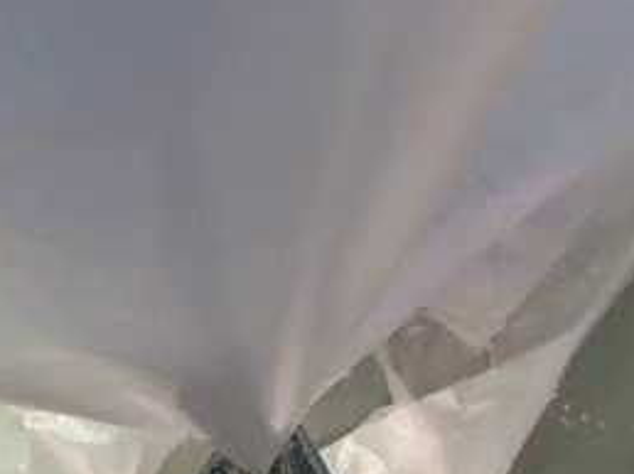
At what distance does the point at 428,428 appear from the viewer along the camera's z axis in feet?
0.821

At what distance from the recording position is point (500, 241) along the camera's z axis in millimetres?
251

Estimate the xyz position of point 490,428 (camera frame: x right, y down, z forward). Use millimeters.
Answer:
(45, 50, 249)

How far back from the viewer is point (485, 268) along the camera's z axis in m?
0.251

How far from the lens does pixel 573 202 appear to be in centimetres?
25.3

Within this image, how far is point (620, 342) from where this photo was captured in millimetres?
249

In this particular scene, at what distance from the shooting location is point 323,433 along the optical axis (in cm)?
25.9

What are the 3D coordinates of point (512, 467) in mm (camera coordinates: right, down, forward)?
(51, 60, 249)

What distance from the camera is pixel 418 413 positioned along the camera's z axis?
25.1 centimetres

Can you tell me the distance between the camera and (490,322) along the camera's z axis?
251mm

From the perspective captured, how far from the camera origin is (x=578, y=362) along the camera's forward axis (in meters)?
0.251
